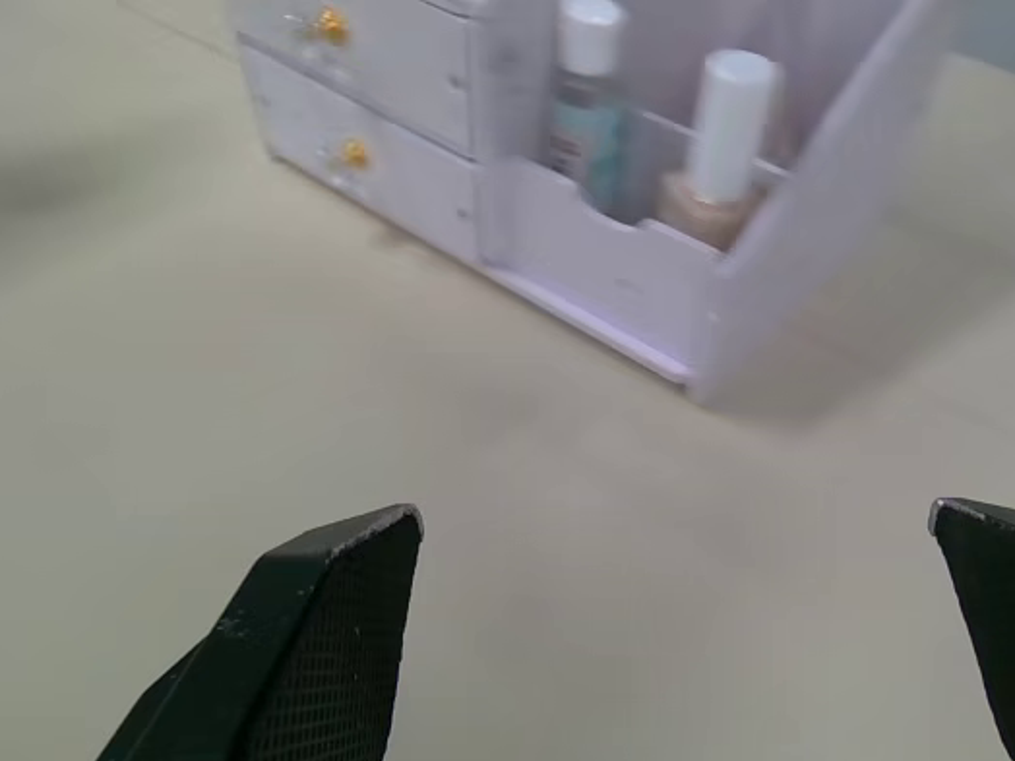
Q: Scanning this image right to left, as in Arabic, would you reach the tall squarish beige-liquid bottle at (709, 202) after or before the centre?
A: before
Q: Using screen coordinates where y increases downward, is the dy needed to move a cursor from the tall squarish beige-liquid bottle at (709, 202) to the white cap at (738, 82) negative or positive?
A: negative
